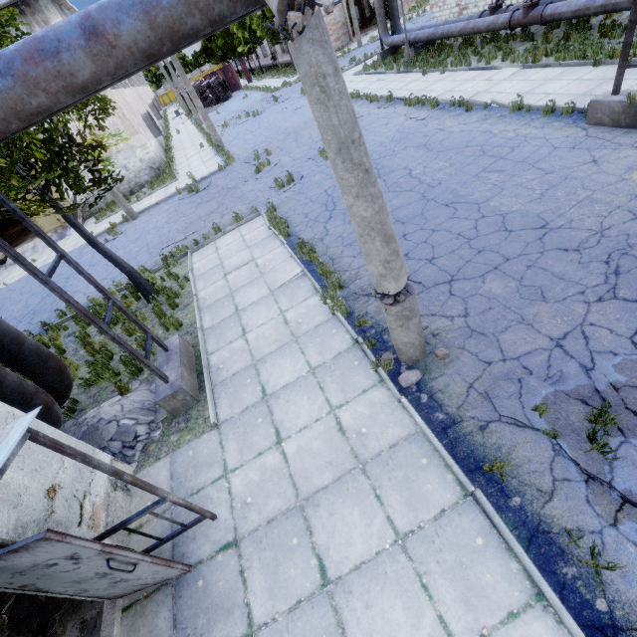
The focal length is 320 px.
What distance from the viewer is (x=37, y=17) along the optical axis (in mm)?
16766

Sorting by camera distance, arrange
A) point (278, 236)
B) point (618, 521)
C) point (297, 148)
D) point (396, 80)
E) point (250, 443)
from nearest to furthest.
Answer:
point (618, 521) → point (250, 443) → point (278, 236) → point (297, 148) → point (396, 80)

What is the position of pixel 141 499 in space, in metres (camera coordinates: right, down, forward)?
(-3.01, 3.08, 5.43)

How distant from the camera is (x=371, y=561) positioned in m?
3.75

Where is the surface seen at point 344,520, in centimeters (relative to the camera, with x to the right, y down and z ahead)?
(34, 262, 414)

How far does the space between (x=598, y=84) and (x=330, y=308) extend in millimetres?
11182

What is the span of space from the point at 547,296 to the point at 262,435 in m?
5.35

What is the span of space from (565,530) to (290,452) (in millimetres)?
3489

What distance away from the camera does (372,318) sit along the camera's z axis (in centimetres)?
639

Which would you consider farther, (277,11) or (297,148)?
(297,148)

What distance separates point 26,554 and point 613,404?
6.56m

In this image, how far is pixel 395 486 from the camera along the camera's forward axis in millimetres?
4195

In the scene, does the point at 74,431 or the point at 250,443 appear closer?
the point at 250,443

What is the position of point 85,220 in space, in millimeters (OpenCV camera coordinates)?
(-16362, -6873, 22328)

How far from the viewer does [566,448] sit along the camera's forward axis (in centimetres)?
378

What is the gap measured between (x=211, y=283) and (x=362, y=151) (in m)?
7.38

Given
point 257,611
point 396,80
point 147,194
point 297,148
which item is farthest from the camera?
point 147,194

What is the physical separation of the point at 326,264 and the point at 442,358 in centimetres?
389

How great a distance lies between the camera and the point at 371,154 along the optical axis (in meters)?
12.2

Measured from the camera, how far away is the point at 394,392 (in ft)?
16.3

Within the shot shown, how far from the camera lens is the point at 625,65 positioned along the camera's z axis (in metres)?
7.28

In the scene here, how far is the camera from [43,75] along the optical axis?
10.8 feet
